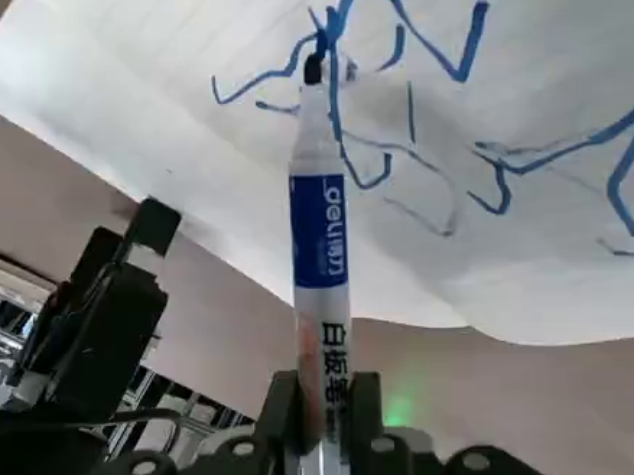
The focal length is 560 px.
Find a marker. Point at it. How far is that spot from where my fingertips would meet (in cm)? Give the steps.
Where the fingertips would meet: pixel (330, 394), depth ≈ 15.6 cm
Marker: pixel (317, 168), depth ≈ 13.0 cm
Ahead = object depth − fingertip depth = 13.0 − 15.6 = -2.6 cm
Right of the fingertips ≈ -0.2 cm
Down from the fingertips ≈ -6.2 cm
Distance = √(ahead² + right² + down²) = √((-2.6)² + (-0.2)² + (-6.2)²) = 6.7 cm
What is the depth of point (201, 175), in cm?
22.7
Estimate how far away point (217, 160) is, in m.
0.210
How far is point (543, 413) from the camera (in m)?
0.358
